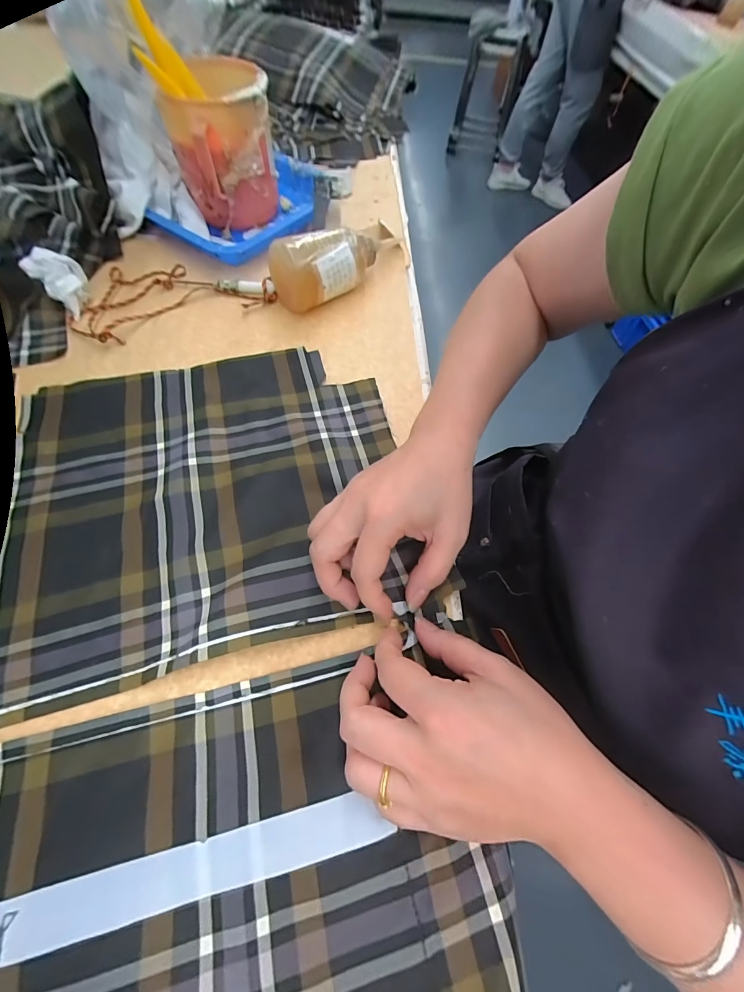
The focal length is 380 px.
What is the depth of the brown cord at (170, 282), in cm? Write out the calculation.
Opposite edges: (73, 332), (271, 278)
True span ≈ 22.4 cm
Span in the image = √((271 - 73)² + (332 - 278)²) = 205 px
Depth = focal length × true span / span in the image = 380 × 22.4 / 205 = 41.5 cm
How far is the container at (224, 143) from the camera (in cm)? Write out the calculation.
Opposite edges: (208, 55), (224, 229)
True span ≈ 20.4 cm
Span in the image = √((224 - 208)² + (229 - 55)²) = 175 px
Depth = focal length × true span / span in the image = 380 × 20.4 / 175 = 44.3 cm
